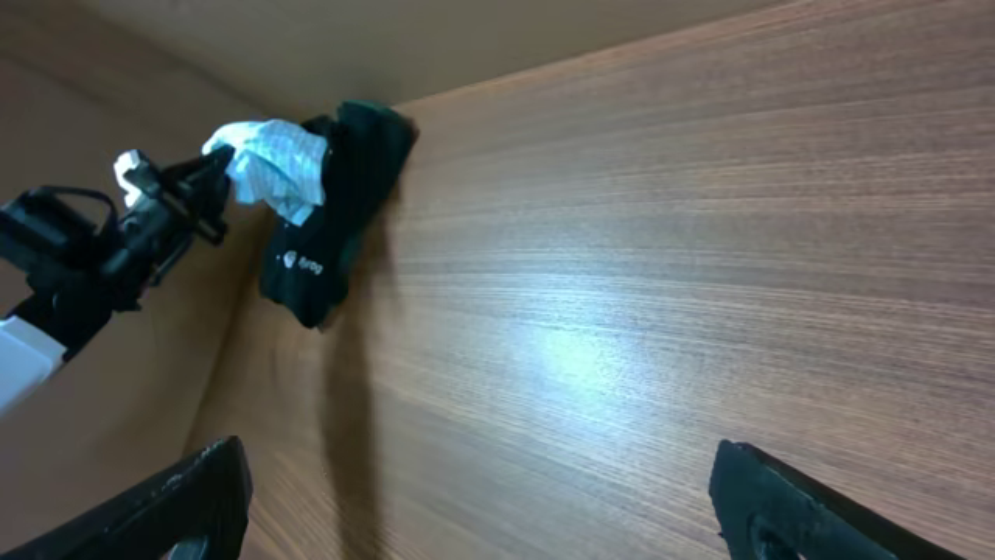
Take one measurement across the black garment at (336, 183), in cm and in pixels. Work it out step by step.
Actual span ≈ 28.4 cm
Opposite edges: (286, 304), (370, 103)
Apparent span = √((370 − 286)² + (304 − 103)²) = 218 px
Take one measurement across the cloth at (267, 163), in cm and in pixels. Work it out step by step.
Actual span ≈ 10.5 cm
Opposite edges: (252, 202), (284, 121)
Apparent span = √((284 − 252)² + (202 − 121)²) = 87 px
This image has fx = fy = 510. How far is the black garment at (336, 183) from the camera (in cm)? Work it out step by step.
Depth = focal length × actual span / apparent span = 510 × 28.4 / 218 = 66.4 cm
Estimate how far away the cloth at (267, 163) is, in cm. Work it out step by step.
Depth = focal length × actual span / apparent span = 510 × 10.5 / 87 = 61.6 cm
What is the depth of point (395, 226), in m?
0.627
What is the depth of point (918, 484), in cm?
25.6
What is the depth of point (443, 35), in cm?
54.1
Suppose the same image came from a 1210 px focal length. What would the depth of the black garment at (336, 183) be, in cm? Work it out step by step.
Depth = focal length × actual span / apparent span = 1210 × 28.4 / 218 = 157.6 cm
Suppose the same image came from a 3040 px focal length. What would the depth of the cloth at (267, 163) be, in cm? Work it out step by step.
Depth = focal length × actual span / apparent span = 3040 × 10.5 / 87 = 366.9 cm
